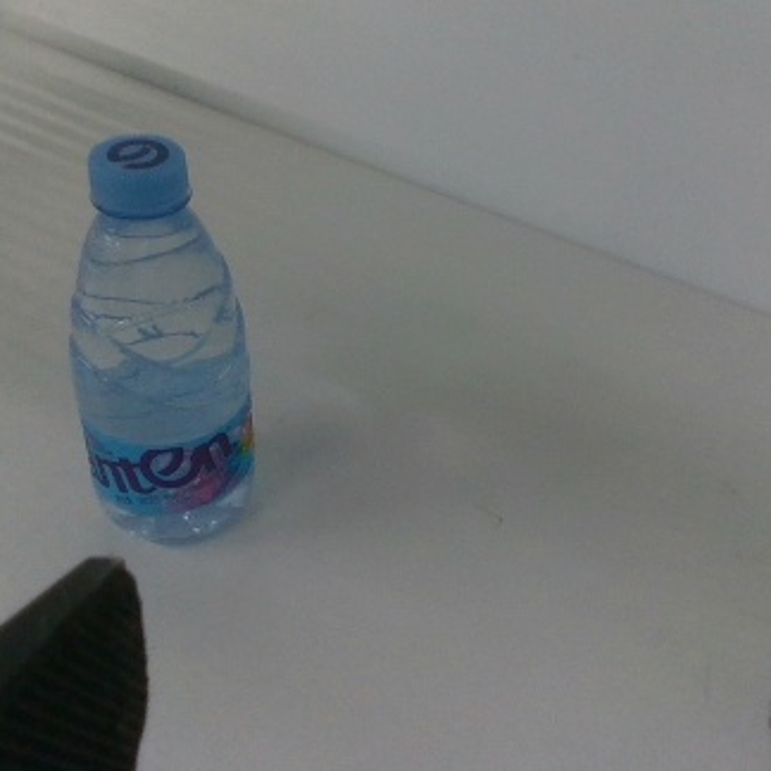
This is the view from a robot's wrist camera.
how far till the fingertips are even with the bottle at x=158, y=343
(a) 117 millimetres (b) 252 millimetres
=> (b) 252 millimetres
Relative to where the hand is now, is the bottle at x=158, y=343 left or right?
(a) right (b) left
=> (b) left
